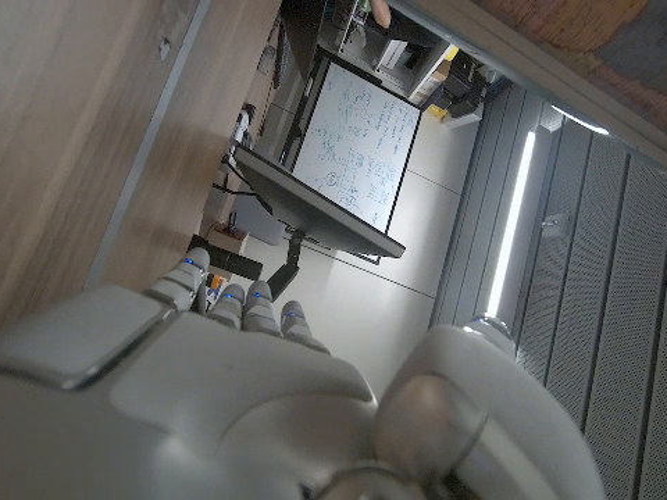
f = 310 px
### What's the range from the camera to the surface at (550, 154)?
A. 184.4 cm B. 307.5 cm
A

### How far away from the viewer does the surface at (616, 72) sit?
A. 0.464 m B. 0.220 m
B

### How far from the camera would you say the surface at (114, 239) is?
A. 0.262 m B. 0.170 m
A

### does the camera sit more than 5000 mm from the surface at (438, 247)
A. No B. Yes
A

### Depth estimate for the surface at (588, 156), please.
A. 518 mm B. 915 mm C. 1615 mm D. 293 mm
C

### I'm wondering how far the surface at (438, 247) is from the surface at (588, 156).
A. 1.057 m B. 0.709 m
A

